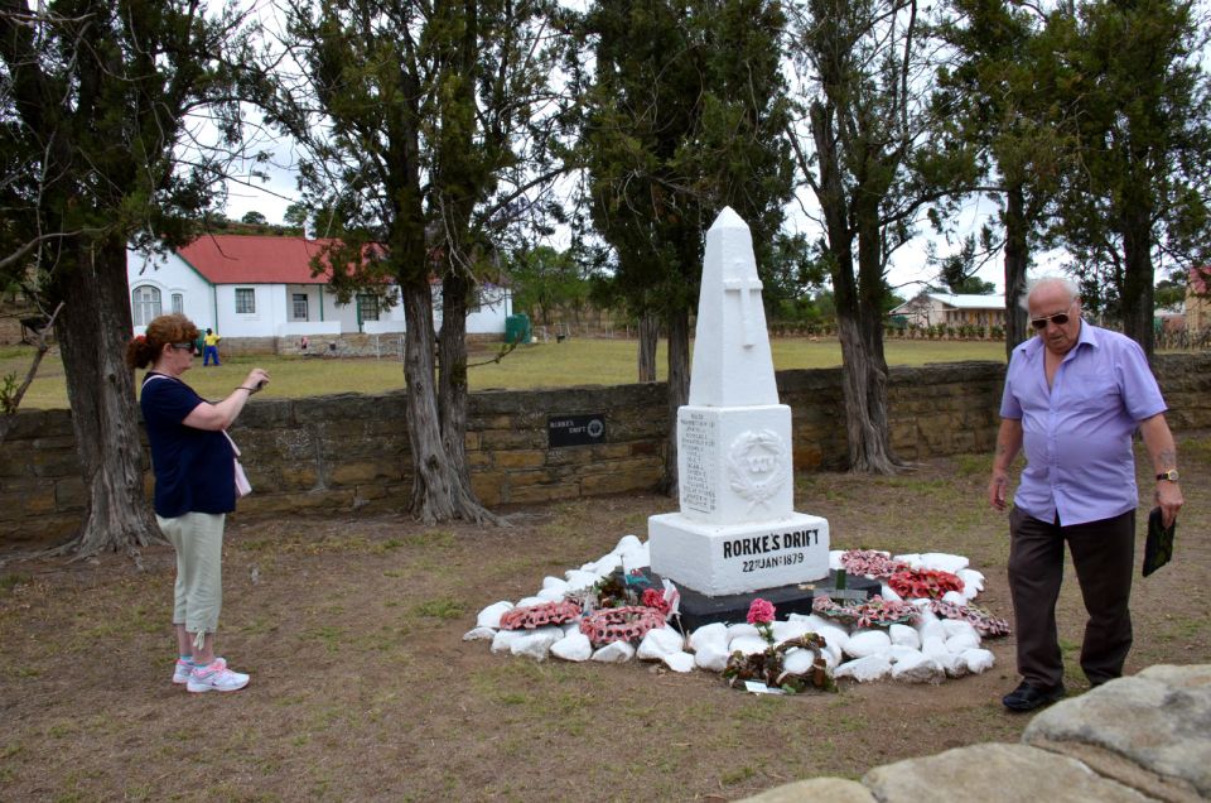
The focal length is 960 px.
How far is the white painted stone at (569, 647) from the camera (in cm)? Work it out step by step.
Edge pixels: (550, 648), (592, 648)
True size ≈ 20.6 cm
Apparent size = 592 − 550 = 42 px
Depth = focal length × true size / apparent size = 960 × 20.6 / 42 = 470.9 cm
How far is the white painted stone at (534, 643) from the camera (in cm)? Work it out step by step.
Edge pixels: (511, 646), (563, 636)
True size ≈ 26.6 cm
Apparent size = √((563 − 511)² + (646 − 636)²) = 53 px
Depth = focal length × true size / apparent size = 960 × 26.6 / 53 = 481.8 cm
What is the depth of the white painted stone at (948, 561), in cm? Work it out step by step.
Edge pixels: (922, 558), (969, 566)
True size ≈ 30.5 cm
Apparent size = √((969 − 922)² + (566 − 558)²) = 48 px
Depth = focal length × true size / apparent size = 960 × 30.5 / 48 = 610.0 cm
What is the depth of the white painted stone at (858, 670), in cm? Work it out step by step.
Edge pixels: (833, 673), (891, 665)
True size ≈ 26.3 cm
Apparent size = √((891 − 833)² + (673 − 665)²) = 59 px
Depth = focal length × true size / apparent size = 960 × 26.3 / 59 = 427.9 cm
